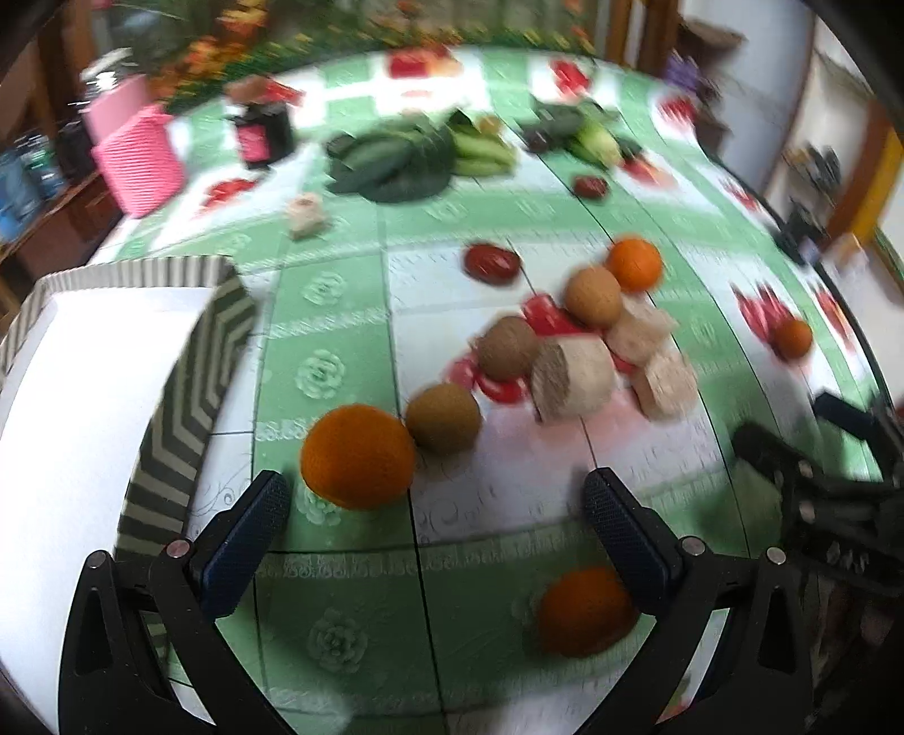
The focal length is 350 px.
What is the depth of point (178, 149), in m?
0.30
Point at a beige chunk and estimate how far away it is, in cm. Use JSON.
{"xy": [572, 379], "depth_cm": 10.4}
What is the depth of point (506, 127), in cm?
29.3
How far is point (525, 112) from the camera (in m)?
0.32
